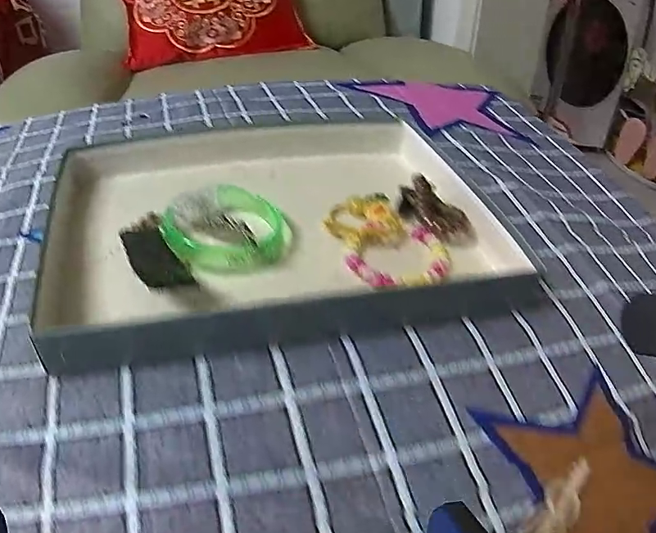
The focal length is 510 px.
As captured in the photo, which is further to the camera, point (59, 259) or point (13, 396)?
point (59, 259)

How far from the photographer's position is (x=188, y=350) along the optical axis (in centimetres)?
24.6

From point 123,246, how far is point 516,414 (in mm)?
261

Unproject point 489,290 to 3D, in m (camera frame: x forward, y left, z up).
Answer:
(0.286, -0.095, -0.011)

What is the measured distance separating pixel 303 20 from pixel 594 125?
1467 mm

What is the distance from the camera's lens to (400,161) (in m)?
0.450

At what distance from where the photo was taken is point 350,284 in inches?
12.10

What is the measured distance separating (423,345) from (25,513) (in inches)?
8.78

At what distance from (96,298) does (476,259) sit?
25.1cm

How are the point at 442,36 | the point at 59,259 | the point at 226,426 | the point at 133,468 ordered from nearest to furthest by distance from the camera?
the point at 133,468 → the point at 226,426 → the point at 59,259 → the point at 442,36

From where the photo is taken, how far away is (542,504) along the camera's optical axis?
21.0 cm

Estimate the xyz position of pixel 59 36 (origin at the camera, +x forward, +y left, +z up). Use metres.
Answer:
(1.443, 0.856, 0.844)

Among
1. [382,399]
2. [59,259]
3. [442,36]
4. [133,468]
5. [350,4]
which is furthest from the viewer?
[442,36]

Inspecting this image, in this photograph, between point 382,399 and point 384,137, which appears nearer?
point 382,399

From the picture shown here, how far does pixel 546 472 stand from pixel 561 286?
0.513 feet

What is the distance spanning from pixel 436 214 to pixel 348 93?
11.10 inches

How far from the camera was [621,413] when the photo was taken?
260 millimetres

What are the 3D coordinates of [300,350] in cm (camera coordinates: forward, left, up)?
(26.5, 1.5, -4.4)

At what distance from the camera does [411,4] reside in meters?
1.327

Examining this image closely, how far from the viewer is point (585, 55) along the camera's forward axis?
1.693m

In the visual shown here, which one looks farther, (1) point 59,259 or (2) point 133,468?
(1) point 59,259

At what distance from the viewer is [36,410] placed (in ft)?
0.700

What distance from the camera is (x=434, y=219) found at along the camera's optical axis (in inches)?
13.79
